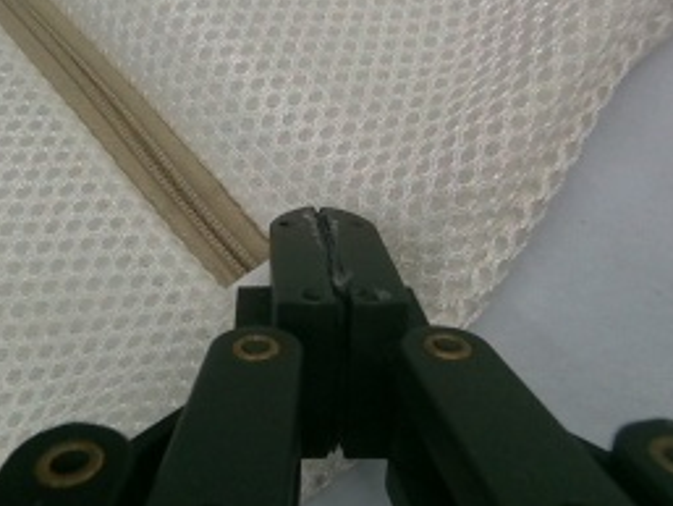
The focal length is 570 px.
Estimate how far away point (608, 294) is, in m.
0.108
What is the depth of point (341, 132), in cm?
10.7
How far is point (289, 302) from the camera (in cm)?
7.5
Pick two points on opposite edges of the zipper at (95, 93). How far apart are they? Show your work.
True span ~ 1.4 cm
Opposite edges: (74, 111), (120, 72)
Span in the image = sqrt((120 - 74)**2 + (111 - 72)**2) = 60 px
